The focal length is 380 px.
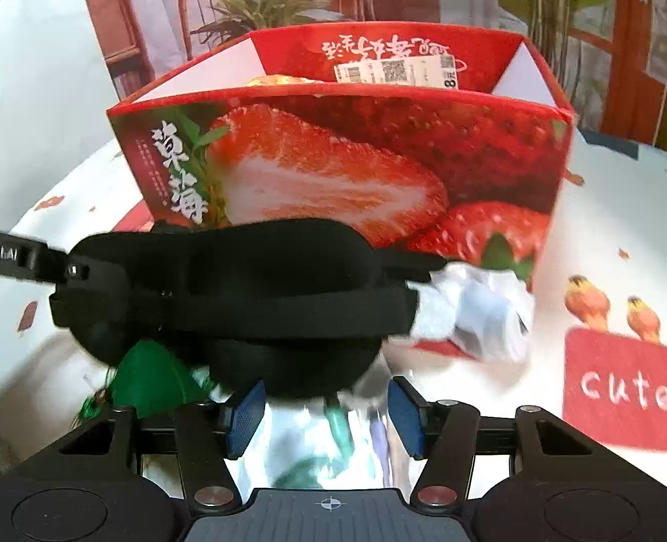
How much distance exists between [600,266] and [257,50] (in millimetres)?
419

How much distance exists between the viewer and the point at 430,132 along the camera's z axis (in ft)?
0.578

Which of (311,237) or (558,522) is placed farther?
(311,237)

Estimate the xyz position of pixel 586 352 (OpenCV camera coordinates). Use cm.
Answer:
(15.9, 4.8, 19.5)

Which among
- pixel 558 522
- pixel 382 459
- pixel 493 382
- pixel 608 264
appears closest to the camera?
pixel 558 522

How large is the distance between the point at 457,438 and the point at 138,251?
20.4 centimetres

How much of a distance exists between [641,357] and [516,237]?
123mm

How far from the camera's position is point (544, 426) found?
0.241ft

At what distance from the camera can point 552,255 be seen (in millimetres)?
255

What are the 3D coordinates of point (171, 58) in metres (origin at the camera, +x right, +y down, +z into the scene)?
(-0.372, -0.502, 0.726)

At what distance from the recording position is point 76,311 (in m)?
0.183

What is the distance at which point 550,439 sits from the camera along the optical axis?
0.070 meters

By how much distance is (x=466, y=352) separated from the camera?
20.8cm

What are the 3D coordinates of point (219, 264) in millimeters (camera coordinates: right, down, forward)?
(-62, -4, 200)

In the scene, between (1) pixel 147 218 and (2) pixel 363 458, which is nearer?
(2) pixel 363 458

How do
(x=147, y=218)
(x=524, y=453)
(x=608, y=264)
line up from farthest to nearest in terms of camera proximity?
(x=147, y=218) > (x=608, y=264) > (x=524, y=453)

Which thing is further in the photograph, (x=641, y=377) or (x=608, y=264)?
(x=608, y=264)

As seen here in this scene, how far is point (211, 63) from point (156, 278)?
0.829 feet

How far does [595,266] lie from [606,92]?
0.432 metres

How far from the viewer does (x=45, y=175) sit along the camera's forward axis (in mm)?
966

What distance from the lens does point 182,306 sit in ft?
0.636

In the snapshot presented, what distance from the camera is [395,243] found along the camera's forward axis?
238mm

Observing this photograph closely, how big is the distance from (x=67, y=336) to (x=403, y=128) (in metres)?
0.295
